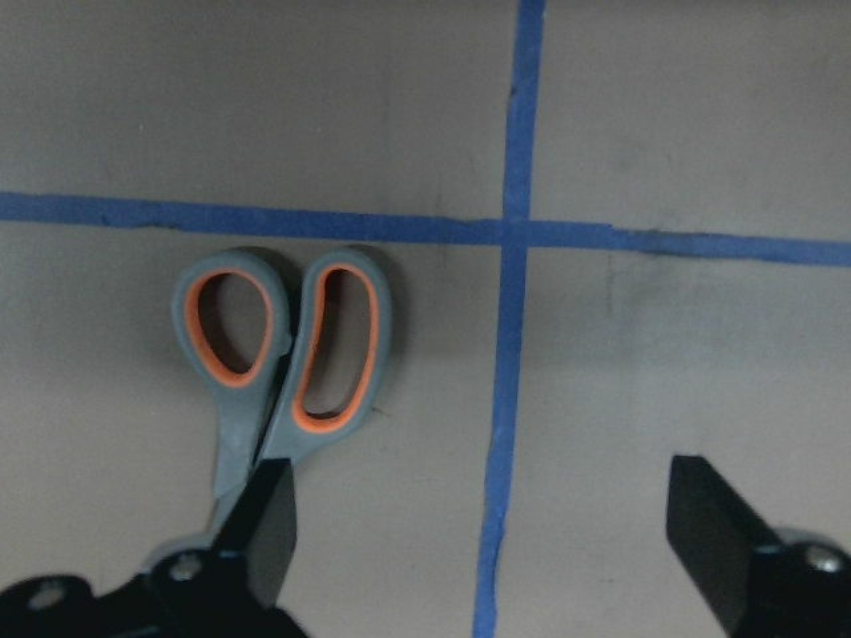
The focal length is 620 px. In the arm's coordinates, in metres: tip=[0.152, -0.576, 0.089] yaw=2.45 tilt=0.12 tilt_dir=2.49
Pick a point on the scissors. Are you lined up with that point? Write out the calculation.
Scissors: pixel (267, 422)
Where the gripper would land: (446, 374)
Error right in the picture ≈ -0.068 m
Error up in the picture ≈ -0.012 m
Picture right, in the arm's axes = (cos(yaw), sin(yaw)) = (cos(2.45), sin(2.45)) = (-0.770, 0.638)
Picture up, in the arm's axes = (-sin(yaw), cos(yaw)) = (-0.638, -0.770)
Move = error right * picture right + error up * picture up = -0.068 * (-0.770, 0.638) + (-0.012) * (-0.638, -0.770) = (0.060, -0.034) m
New position = tip + move = (0.152, -0.576) + (0.060, -0.034) = (0.212, -0.610) m
Length of the move = sqrt(0.060^2 + (-0.034)^2) = 0.069 m
Lined up (within 0.02 m)? 0.069 >= 0.02, so no
